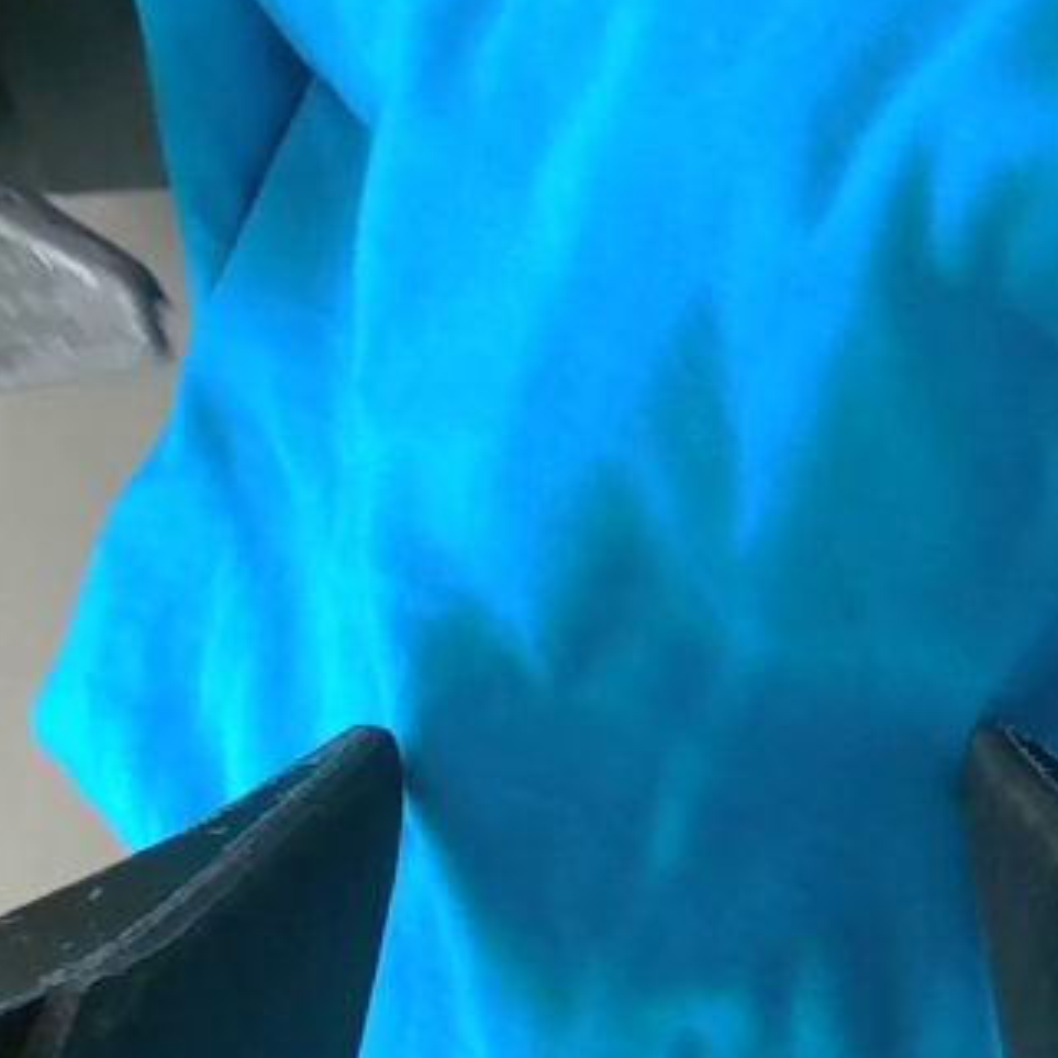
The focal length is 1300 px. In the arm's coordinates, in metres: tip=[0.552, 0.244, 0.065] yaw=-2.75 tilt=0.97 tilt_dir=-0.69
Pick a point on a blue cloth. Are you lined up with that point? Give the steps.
Blue cloth: at (911, 271)
Going straight down, the gripper lands at: (679, 753)
Offset right in the picture ≈ 0.032 m
Offset up in the picture ≈ 0.051 m
Picture right, in the arm's axes = (cos(yaw), sin(yaw)) = (cos(-2.75), sin(-2.75)) = (-0.924, -0.382)
Picture up, in the arm's axes = (-sin(yaw), cos(yaw)) = (0.382, -0.924)
Move = offset right × picture right + offset up × picture up = 0.032 × (-0.924, -0.382) + 0.051 × (0.382, -0.924) = (-0.010, -0.059) m
New position = tip + move = (0.552, 0.244) + (-0.010, -0.059) = (0.542, 0.185) m
Distance to move = √((-0.010)² + (-0.059)²) = 0.060 m
Lined up (within 0.02 m)? 0.060 ≥ 0.02, so no
